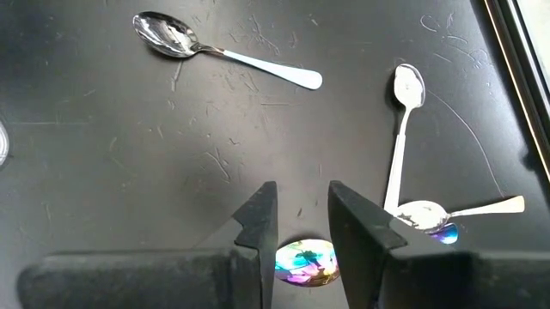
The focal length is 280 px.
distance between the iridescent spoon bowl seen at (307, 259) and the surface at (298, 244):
1.6 centimeters
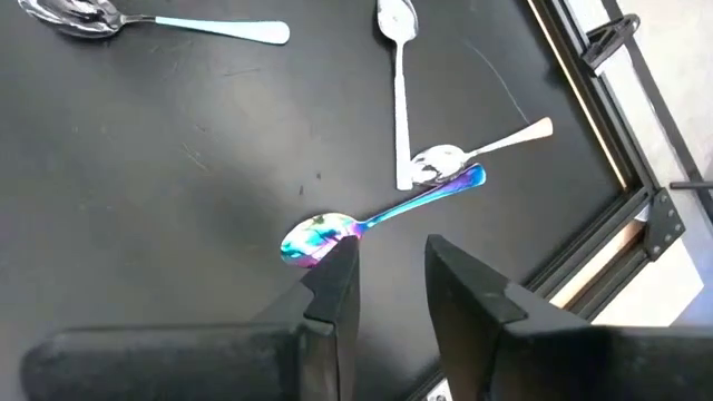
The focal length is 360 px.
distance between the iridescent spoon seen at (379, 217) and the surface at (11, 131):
27.2 centimeters
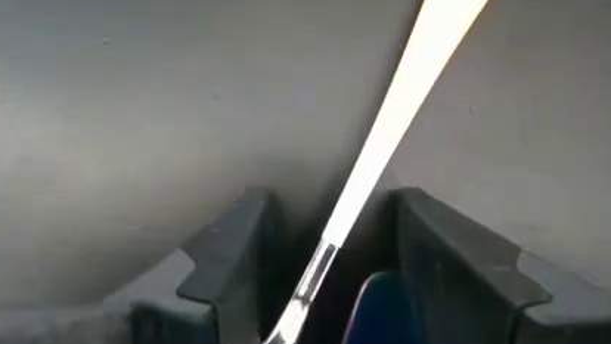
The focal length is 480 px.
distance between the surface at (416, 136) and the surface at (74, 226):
8.1 centimeters
